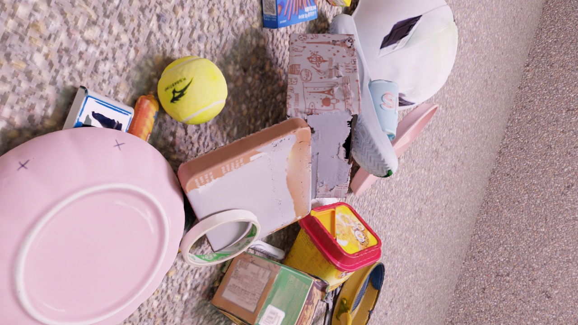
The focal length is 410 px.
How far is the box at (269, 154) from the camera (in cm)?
47.7
